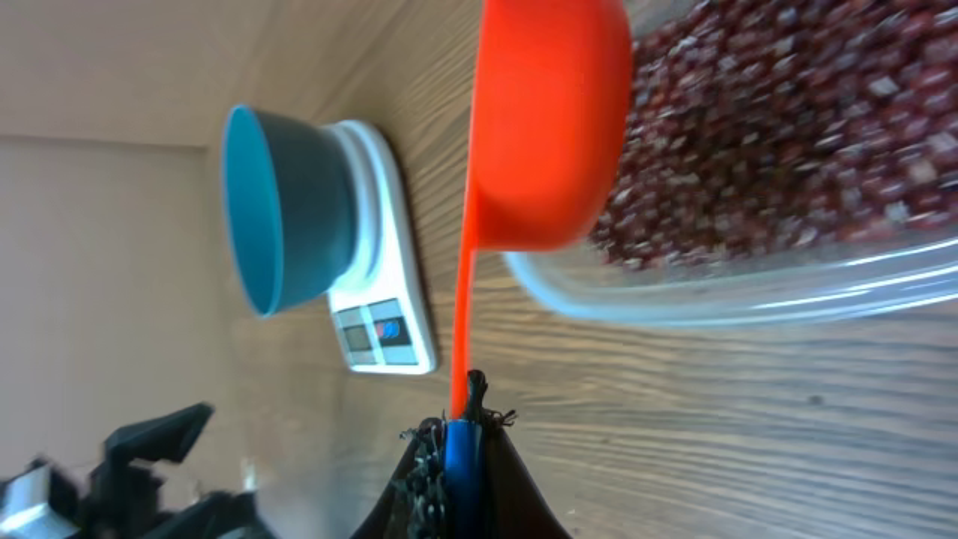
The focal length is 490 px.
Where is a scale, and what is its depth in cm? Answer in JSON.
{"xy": [377, 301], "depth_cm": 40.1}
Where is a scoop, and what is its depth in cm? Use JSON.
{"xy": [554, 65], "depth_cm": 9.7}
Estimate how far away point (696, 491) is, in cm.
21.6
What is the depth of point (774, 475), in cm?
18.8
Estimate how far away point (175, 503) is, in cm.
97.7
